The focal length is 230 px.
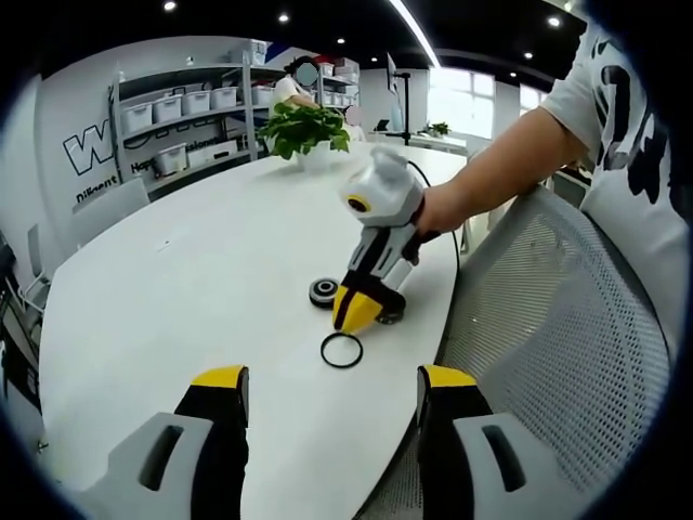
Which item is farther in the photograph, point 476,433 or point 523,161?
point 523,161

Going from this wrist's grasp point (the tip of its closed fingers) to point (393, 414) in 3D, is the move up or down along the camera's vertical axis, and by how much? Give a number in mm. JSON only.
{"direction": "down", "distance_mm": 77}

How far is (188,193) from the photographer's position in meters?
0.79

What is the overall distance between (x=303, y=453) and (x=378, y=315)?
16.9 cm

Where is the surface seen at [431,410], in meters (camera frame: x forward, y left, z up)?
(0.069, -0.033, -0.054)

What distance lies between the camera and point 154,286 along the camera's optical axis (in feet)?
1.02

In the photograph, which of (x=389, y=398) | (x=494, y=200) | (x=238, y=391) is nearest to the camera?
(x=238, y=391)

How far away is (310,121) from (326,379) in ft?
2.75

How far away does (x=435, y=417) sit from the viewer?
0.06 metres

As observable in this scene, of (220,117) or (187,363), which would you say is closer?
(187,363)

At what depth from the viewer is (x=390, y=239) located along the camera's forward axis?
24.0 centimetres

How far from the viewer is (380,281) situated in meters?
0.23

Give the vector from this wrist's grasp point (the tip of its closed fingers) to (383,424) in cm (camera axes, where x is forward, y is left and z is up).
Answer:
(5.0, -3.3, -8.2)

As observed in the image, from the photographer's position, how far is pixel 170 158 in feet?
5.17

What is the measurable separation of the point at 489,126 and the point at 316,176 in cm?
505.2

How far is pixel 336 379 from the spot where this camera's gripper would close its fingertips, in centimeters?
10.5

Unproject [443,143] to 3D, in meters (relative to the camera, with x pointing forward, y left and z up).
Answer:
(2.741, -1.438, 1.733)

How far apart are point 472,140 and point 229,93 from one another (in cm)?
473.8

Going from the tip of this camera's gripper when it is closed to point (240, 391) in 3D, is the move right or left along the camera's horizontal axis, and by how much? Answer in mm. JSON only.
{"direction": "left", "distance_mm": 46}

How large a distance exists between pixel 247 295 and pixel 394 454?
0.27m

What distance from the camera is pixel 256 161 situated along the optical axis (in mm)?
1206

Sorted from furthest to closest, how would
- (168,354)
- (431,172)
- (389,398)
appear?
1. (431,172)
2. (168,354)
3. (389,398)

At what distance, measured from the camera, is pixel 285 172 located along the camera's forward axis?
2.907 ft

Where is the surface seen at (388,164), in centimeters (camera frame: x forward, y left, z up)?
(20.1, -4.3, 9.5)

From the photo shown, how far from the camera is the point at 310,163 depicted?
2.811 feet

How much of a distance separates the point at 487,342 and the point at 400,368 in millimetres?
106
